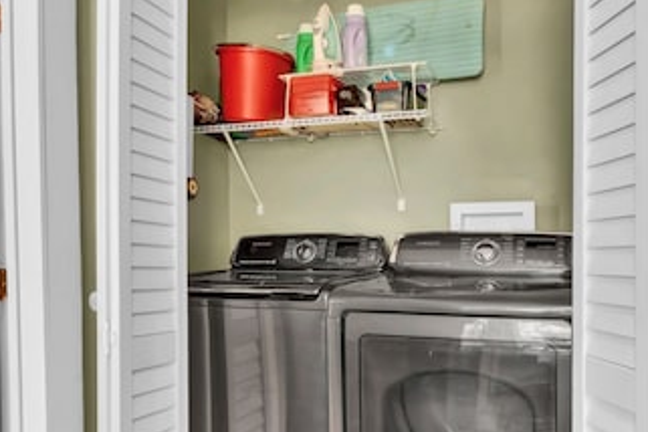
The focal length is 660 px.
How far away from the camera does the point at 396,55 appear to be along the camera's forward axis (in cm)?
240

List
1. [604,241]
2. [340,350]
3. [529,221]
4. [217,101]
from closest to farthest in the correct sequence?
[604,241], [340,350], [529,221], [217,101]

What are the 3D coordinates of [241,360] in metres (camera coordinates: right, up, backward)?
(-0.25, -0.45, -2.00)

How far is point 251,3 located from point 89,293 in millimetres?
1292

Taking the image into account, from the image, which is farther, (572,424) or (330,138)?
(330,138)

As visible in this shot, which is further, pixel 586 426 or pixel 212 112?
pixel 212 112

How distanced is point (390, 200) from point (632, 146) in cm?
113

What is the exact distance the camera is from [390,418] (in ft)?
5.77

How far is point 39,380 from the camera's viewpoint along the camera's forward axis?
1.97 m

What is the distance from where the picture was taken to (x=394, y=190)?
7.93ft

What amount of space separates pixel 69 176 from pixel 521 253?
1.44 m

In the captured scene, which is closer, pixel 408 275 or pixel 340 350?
pixel 340 350

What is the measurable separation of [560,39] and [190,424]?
1.74 m

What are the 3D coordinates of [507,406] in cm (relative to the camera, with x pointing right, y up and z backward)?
(48, -50, -163)

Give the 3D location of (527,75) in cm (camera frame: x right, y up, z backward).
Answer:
(70, 47, -225)

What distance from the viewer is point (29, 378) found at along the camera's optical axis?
199cm

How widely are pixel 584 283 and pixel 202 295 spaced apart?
1.15 m

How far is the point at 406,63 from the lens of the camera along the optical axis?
2253 mm

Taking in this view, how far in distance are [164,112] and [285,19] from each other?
2.75 feet

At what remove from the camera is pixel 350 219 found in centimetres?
248

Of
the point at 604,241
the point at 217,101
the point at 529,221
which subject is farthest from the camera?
the point at 217,101

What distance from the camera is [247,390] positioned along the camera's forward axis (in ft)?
6.52

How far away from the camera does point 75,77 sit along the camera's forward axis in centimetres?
219
